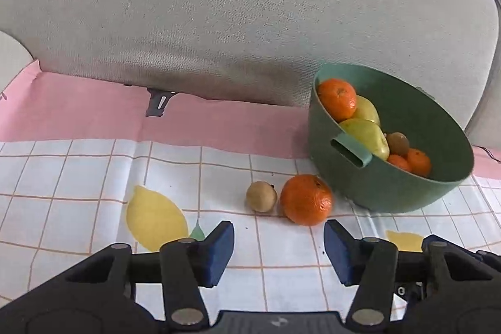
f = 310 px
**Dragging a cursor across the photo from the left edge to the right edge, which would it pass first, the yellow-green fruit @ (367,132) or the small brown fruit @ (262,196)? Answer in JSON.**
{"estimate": "the small brown fruit"}

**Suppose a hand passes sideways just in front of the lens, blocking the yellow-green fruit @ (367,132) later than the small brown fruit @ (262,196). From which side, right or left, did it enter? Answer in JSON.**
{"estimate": "left"}

